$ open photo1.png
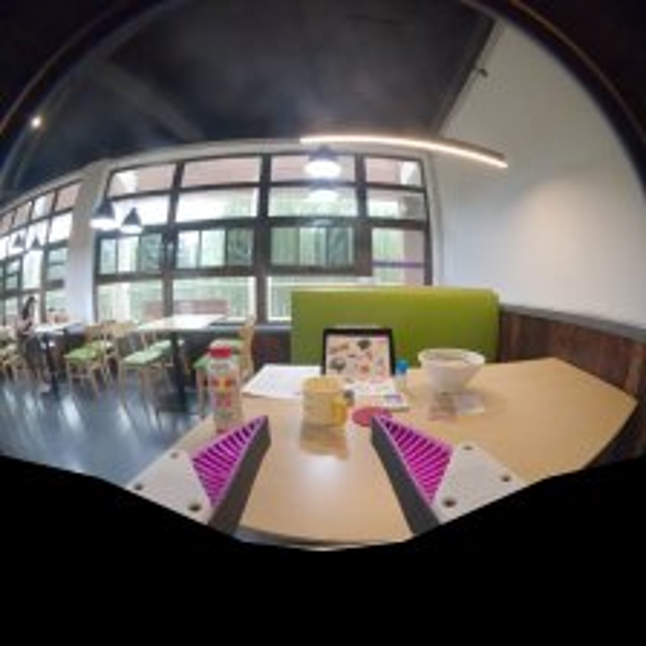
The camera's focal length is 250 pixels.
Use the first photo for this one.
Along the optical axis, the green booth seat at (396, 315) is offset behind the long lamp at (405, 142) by 1.3ft.
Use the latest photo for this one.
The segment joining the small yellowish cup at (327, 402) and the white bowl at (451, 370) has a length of 1.0ft.
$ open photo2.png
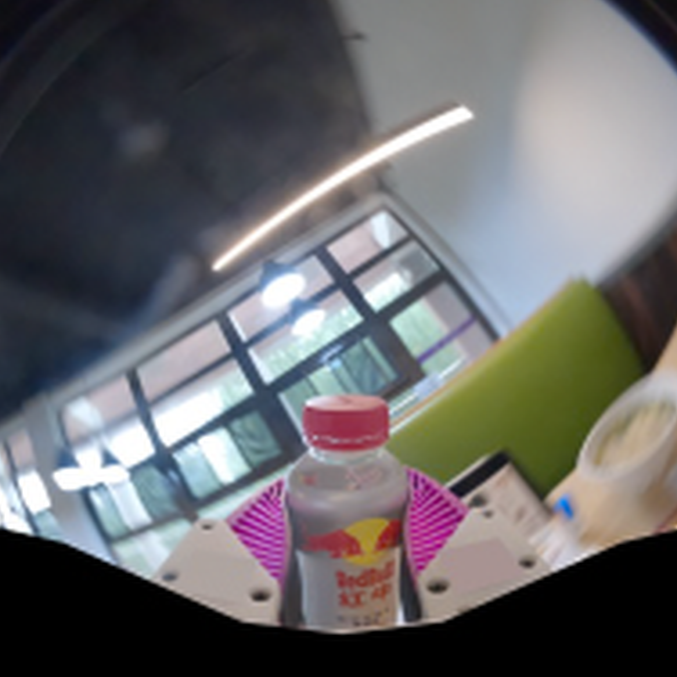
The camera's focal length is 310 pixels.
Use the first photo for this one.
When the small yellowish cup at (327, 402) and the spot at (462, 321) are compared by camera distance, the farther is the spot at (462, 321).
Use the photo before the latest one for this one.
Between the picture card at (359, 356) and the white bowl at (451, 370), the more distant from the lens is the picture card.
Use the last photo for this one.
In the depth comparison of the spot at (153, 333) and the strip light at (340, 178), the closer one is the strip light at (340, 178).
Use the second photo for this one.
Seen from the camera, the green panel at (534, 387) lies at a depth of 3.0ft.
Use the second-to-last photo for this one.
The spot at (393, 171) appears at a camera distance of 9.6ft.
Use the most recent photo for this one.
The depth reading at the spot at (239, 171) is 7.2ft.
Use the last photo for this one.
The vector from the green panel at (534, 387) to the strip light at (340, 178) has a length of 3.1ft.
